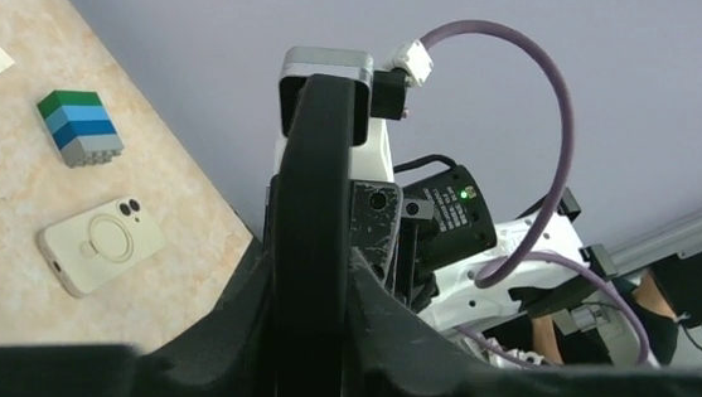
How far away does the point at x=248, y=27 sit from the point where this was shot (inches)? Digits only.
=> 30.1
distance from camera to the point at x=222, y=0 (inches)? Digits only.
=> 29.6
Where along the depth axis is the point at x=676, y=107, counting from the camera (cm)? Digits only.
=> 75.2
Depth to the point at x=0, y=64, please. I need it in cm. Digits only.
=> 51.3
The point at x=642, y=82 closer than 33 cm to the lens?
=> no
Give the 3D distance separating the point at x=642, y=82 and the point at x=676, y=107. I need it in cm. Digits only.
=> 5.9
